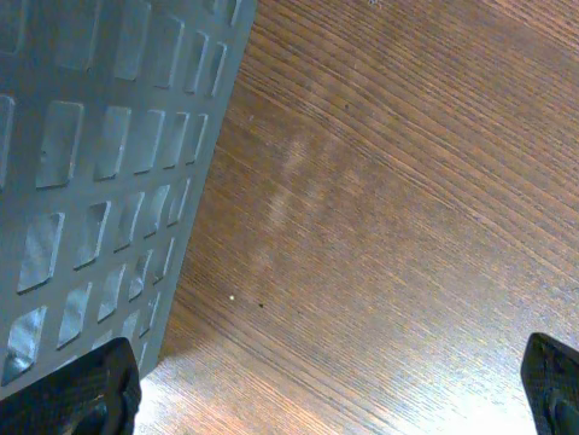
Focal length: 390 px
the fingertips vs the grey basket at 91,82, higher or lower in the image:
lower
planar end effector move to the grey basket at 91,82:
7.1 centimetres left, then 5.7 centimetres up
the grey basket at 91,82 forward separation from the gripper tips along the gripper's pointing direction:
5.0 centimetres
